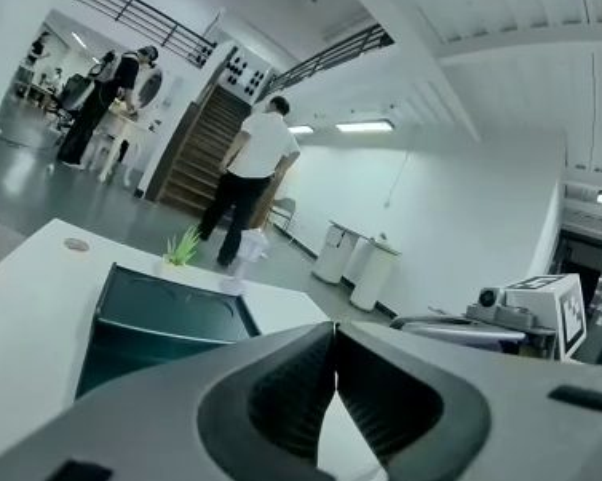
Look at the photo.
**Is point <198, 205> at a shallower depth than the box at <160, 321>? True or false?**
false

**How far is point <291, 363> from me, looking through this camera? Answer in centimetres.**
8.4 centimetres

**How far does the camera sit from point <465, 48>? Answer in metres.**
1.236 metres

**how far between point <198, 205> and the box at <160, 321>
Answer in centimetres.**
313.1 centimetres

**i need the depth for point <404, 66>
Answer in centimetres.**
183.3 centimetres

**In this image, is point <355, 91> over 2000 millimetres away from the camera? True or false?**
true

